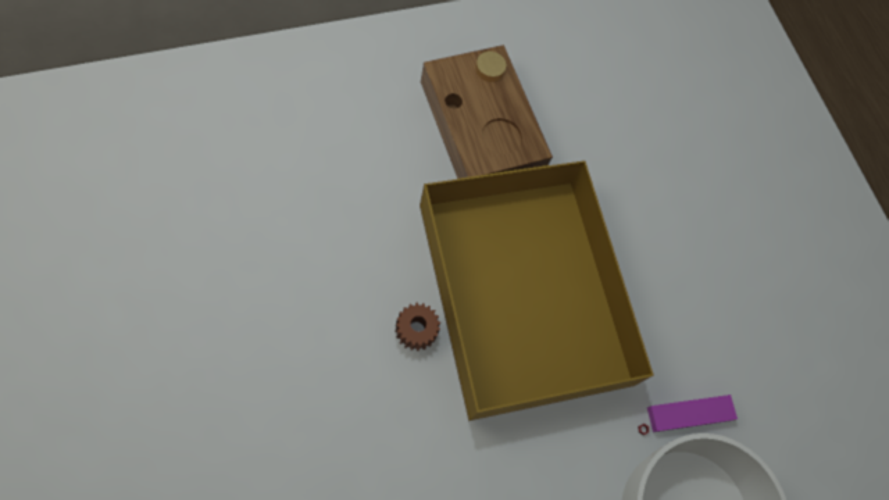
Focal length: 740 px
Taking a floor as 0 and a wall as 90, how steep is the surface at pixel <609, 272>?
about 90°
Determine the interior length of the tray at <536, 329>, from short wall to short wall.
about 0.223 m
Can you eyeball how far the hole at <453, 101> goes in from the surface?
about 0.022 m
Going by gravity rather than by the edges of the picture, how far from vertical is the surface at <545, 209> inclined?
about 90°
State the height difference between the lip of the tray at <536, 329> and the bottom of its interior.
about 0.049 m
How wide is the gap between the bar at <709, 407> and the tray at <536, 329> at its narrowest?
about 0.023 m
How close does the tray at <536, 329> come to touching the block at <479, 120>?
about 0.004 m
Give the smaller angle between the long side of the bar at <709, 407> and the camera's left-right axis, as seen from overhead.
about 9°
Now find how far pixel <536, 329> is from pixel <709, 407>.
about 0.182 m
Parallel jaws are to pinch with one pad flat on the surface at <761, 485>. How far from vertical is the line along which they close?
about 84°
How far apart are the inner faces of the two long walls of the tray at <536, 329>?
about 0.166 m
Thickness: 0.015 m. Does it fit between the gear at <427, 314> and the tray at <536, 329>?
no
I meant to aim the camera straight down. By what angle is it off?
about 23°
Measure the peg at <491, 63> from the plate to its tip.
about 0.011 m
